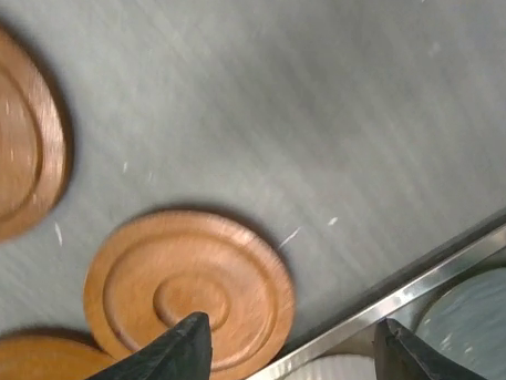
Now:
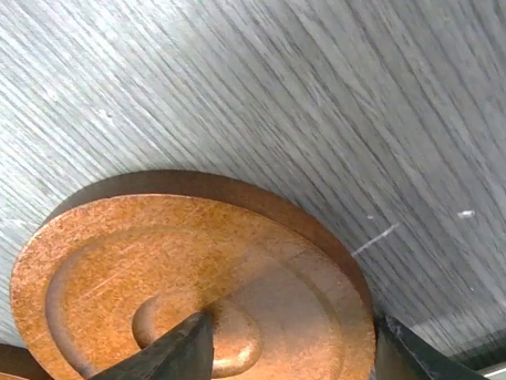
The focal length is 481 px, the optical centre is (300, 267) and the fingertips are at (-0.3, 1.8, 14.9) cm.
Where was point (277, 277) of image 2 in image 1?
[238, 258]
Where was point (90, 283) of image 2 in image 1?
[130, 272]
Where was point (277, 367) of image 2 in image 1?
[238, 322]
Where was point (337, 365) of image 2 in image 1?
[273, 316]
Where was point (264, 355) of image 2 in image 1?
[231, 314]
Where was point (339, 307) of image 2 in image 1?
[272, 275]
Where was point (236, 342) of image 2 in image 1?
[213, 305]
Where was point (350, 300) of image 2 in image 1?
[278, 270]
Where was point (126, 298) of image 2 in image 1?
[151, 281]
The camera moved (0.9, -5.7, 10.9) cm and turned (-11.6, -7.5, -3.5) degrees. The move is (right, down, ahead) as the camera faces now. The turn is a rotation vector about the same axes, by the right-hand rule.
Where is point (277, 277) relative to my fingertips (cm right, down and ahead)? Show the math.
In image 1: (238, 258)
Lens distortion: small
Without the rotation = (238, 258) rotated by (11.6, 7.5, 3.5) degrees = (304, 157)
Disparity in y = 157 − 277 = -120 px
Pixels from centre = 157 − 267 = -110 px
Depth = (focal length × move down − pixels from centre × move ahead) / disparity = (481 × (-5.7) − (-110) × 10.9) / (-120) = (-2741.7 − (-1199)) / (-120) = -1542.7 / (-120) = 12.9 cm
Right of the camera = (x − centre x) × depth / focal length = (277 − 300) × 12.9 / 481 = -0.6 cm
Down from the camera = (y − centre y) × depth / focal length = (277 − 267) × 12.9 / 481 = 0.3 cm
Offset = (right, down, depth) − fingertips = (-0.6, 0.3, 12.9) − (-0.3, 1.8, 14.9) = (-0.3, -1.5, -2.0) cm
Between the fingers? no
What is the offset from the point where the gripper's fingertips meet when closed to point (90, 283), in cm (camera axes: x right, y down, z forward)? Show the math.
In image 1: (130, 272)
Lens distortion: small
Without the rotation = (130, 272) rotated by (11.6, 7.5, 3.5) degrees = (199, 167)
Disparity in y = 167 − 283 = -116 px
Pixels from centre = 167 − 267 = -100 px
Depth = (focal length × move down − pixels from centre × move ahead) / disparity = (481 × (-5.7) − (-100) × 10.9) / (-116) = (-2741.7 − (-1090)) / (-116) = -1651.7 / (-116) = 14.2 cm
Right of the camera = (x − centre x) × depth / focal length = (90 − 300) × 14.2 / 481 = -6.2 cm
Down from the camera = (y − centre y) × depth / focal length = (283 − 267) × 14.2 / 481 = 0.5 cm
Offset = (right, down, depth) − fingertips = (-6.2, 0.5, 14.2) − (-0.3, 1.8, 14.9) = (-5.9, -1.3, -0.7) cm
Between the fingers? no
